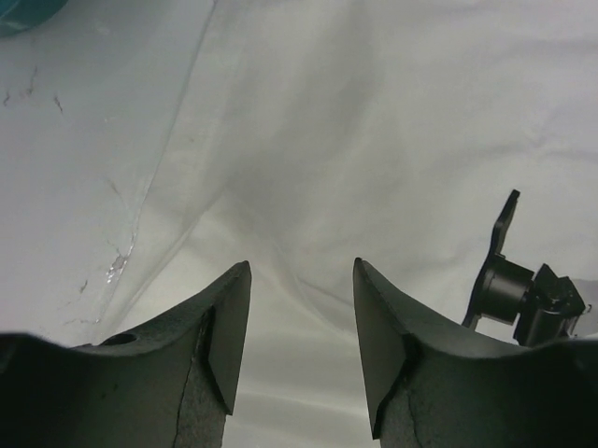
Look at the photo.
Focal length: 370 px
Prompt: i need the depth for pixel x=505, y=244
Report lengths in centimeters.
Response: About 23.5 centimeters

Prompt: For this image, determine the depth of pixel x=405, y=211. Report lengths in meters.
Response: About 0.218 meters

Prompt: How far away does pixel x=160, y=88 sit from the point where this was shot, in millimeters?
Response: About 182 millimeters

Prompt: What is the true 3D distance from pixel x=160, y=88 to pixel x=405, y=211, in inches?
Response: About 5.9 inches

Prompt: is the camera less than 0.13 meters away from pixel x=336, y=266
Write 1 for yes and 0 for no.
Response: 0

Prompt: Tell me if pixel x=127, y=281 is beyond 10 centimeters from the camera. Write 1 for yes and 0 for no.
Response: 1

